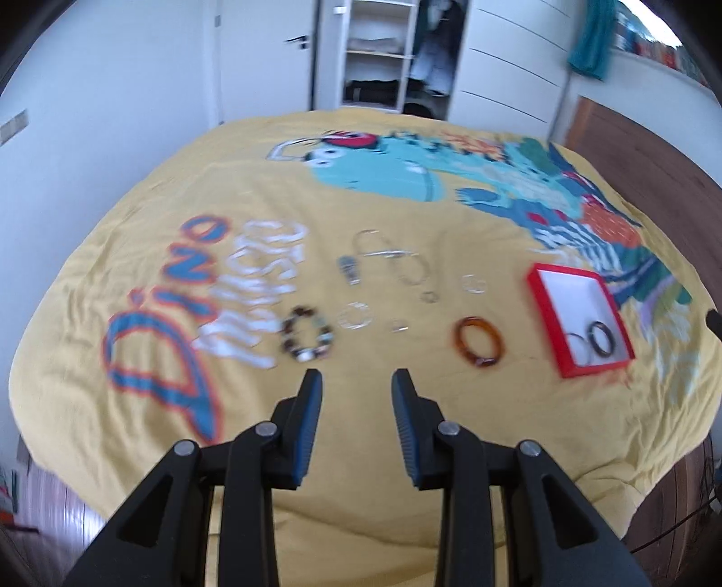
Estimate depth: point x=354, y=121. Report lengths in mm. 933
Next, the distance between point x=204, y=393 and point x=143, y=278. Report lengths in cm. 24.8
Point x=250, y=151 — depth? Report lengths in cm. 69.1
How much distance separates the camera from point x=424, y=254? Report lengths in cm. 44.7
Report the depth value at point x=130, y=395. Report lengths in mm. 234
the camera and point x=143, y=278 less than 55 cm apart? yes
